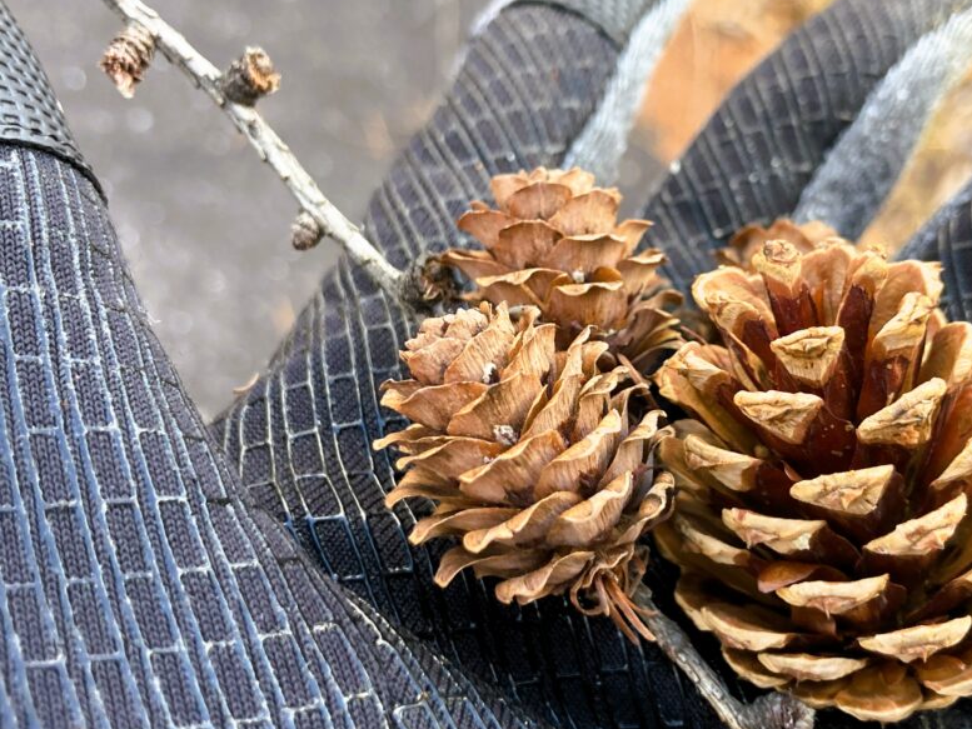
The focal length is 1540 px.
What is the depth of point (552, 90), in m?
0.22
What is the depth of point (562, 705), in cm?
17.1
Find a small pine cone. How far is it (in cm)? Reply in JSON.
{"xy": [855, 487], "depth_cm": 14.9}
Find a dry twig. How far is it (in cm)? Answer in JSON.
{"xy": [228, 105], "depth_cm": 16.5}
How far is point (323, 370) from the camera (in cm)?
18.4
